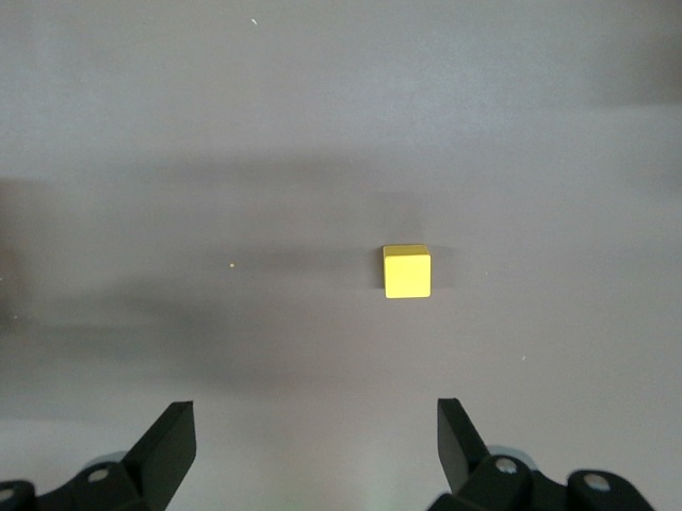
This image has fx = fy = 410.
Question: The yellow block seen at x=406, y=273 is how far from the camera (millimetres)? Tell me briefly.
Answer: Roughly 457 mm from the viewpoint.

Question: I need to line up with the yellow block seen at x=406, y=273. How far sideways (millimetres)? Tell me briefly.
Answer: Around 83 mm right.

